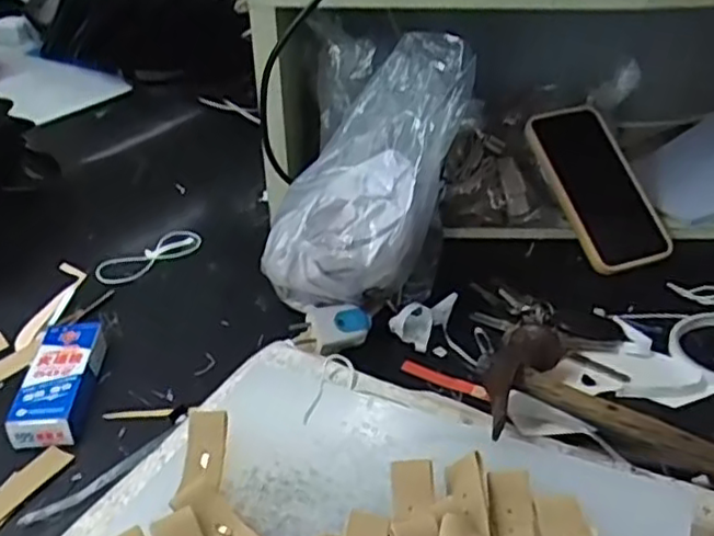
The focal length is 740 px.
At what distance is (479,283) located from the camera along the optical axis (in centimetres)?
62.7

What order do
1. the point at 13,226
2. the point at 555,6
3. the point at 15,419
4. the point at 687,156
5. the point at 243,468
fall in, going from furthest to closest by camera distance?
the point at 687,156 → the point at 13,226 → the point at 555,6 → the point at 15,419 → the point at 243,468

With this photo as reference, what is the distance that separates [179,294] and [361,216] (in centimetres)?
19.7

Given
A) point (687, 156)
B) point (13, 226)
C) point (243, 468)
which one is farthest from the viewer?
point (687, 156)

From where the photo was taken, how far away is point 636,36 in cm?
63.9

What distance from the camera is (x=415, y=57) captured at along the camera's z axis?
587 millimetres

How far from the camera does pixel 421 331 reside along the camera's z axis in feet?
1.833

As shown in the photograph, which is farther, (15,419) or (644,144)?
(644,144)

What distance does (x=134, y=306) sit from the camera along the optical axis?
611mm

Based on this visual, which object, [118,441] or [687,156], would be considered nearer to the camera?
[118,441]

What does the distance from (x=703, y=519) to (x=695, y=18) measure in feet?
1.309

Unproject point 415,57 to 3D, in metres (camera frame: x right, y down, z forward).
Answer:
(0.047, -0.167, 0.587)

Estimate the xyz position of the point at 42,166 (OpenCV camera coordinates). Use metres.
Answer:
(-0.290, -0.094, 0.677)

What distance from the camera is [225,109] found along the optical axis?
2.708ft

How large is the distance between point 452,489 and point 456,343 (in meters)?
0.189

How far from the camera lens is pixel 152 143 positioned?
2.437 ft

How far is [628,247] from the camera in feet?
2.518

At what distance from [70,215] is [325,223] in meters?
0.279

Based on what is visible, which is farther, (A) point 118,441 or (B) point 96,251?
(B) point 96,251

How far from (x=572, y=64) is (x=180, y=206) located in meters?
0.408

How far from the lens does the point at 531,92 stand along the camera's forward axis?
2.613ft

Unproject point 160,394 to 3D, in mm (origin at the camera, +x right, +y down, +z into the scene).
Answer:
(-138, 88, 516)

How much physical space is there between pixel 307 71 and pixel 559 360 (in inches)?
14.51
